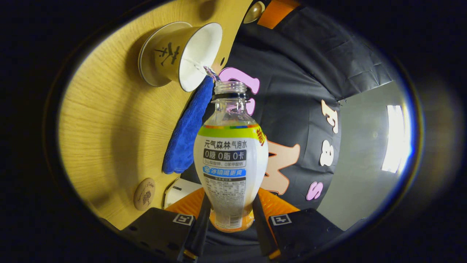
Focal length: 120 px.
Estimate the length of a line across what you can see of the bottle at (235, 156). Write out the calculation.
Actual size ≈ 5.5 cm
Opposite edges: (193, 156), (268, 156)
Apparent size = 268 − 193 = 75 px
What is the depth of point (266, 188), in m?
0.615
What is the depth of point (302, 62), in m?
0.669
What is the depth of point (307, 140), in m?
0.718
